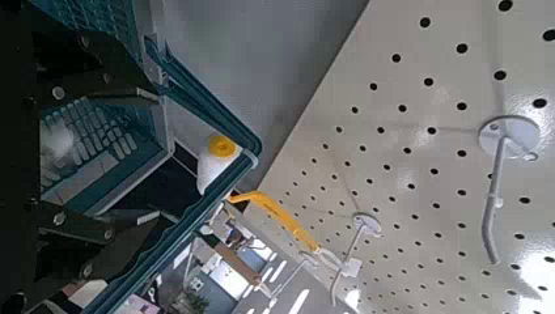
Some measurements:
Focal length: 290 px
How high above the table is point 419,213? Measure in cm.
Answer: approx. 2.8 cm
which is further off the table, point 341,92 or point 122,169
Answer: point 122,169
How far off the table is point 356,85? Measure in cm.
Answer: approx. 2.8 cm
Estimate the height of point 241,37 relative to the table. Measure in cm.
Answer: approx. 0.0 cm
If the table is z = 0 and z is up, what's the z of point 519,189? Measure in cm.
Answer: approx. 2.8 cm
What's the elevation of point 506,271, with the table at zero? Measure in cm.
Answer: approx. 2.8 cm
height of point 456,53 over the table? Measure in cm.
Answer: approx. 2.8 cm
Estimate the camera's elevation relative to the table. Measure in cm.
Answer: approx. 24.2 cm
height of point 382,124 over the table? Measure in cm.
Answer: approx. 2.8 cm
